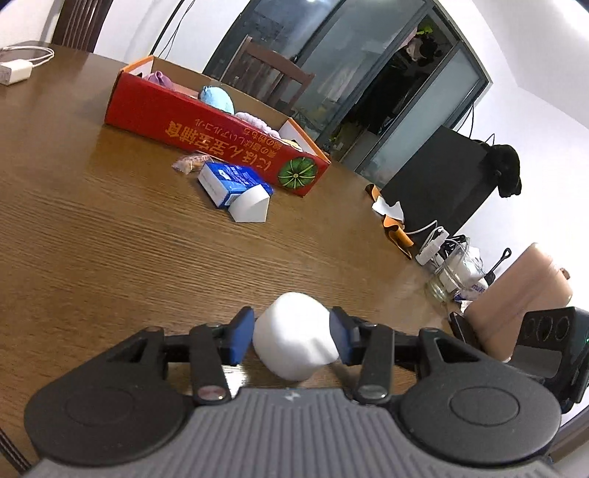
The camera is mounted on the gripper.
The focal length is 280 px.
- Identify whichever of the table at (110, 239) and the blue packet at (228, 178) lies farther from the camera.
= blue packet
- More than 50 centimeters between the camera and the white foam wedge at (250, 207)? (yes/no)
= no
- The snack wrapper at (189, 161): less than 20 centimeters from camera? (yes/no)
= no
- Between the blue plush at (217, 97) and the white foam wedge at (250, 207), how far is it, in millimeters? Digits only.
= 289
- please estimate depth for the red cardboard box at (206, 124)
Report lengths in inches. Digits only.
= 11.9
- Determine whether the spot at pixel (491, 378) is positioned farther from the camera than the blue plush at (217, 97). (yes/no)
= no
